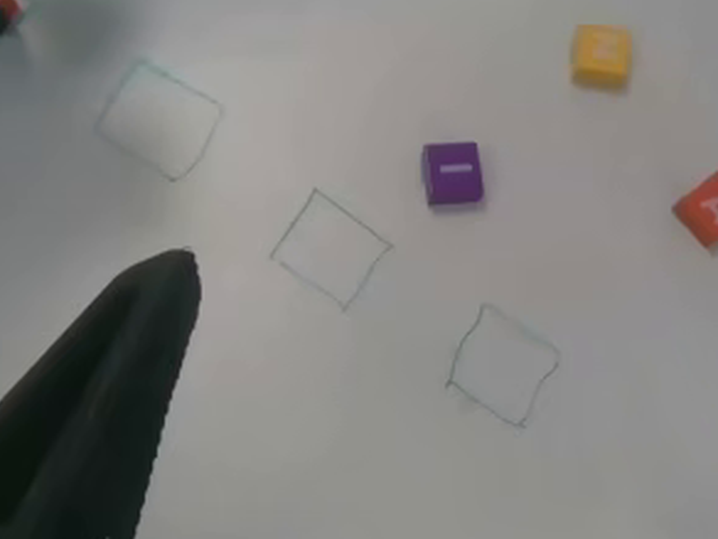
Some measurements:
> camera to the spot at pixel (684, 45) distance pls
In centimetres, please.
~48 centimetres.
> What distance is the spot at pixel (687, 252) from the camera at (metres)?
~0.44 metres.
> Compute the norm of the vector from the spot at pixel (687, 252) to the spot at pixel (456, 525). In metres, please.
~0.20 metres.
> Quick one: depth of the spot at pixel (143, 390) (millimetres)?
~105 millimetres.
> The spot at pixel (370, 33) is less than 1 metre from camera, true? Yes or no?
Yes.
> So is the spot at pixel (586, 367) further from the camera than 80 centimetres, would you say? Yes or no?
No.
